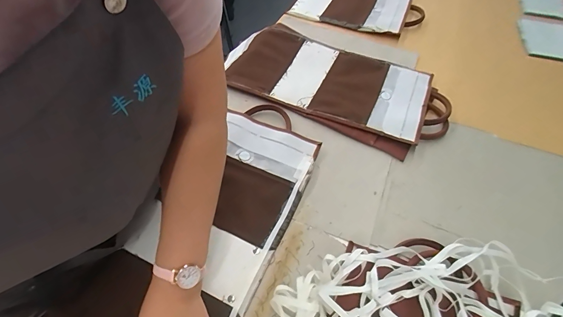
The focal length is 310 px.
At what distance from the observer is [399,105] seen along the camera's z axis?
0.642 meters

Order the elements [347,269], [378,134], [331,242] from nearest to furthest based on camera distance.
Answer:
[347,269] → [331,242] → [378,134]

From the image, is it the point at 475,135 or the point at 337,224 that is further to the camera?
the point at 475,135

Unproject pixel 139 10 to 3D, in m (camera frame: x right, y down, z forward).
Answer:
(-0.093, -0.097, 0.204)

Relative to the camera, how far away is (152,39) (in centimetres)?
22.1

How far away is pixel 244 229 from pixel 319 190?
0.147m

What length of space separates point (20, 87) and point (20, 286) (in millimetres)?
303

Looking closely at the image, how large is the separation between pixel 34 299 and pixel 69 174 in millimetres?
245

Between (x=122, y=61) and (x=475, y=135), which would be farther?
(x=475, y=135)

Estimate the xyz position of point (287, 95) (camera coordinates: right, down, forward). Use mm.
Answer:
(13, -134, 660)

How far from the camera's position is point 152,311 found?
1.170 feet

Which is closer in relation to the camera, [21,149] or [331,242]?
[21,149]

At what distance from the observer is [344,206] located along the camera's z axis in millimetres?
523

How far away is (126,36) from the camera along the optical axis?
20.9cm

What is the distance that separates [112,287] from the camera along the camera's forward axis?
16.73 inches

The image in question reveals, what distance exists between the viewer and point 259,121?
622mm

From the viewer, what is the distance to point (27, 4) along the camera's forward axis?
171mm

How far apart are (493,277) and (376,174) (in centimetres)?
22.1

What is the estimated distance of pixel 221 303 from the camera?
42.2 cm

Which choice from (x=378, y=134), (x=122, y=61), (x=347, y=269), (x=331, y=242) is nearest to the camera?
(x=122, y=61)

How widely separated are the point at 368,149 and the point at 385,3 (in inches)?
24.06

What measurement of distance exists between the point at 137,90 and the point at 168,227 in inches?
7.27

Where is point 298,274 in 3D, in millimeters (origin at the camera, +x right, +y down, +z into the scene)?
(24, 166, 448)
